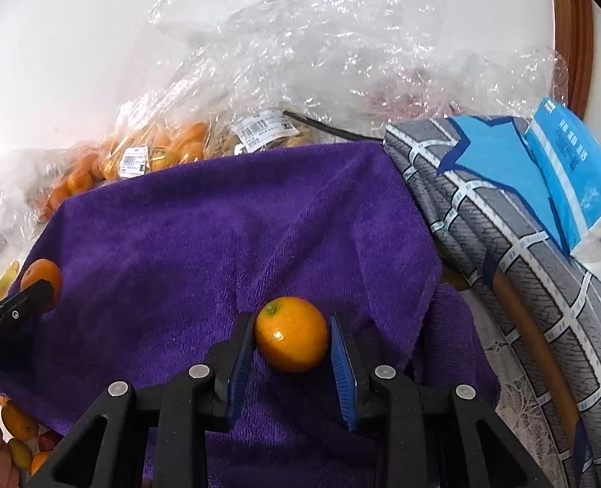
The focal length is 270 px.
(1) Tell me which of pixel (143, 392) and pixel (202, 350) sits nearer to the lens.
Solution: Pixel (143, 392), I think.
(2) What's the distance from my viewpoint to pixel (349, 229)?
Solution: Around 168 millimeters.
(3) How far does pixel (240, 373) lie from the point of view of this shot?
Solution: It's 79 millimeters away.
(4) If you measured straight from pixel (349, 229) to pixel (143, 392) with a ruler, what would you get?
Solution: About 141 millimeters.
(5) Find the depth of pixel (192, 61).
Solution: I'd say 259 millimeters.
